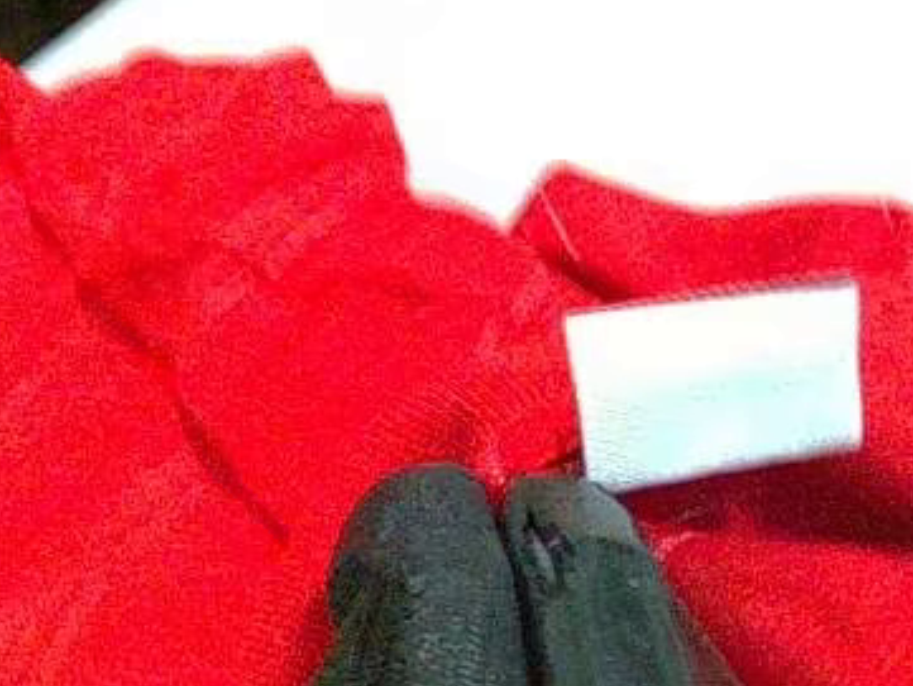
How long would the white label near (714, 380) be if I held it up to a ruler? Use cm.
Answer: close to 2.9 centimeters
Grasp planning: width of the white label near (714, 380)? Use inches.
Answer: About 0.7 inches.
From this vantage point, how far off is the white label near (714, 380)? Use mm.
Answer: Its depth is about 97 millimeters.
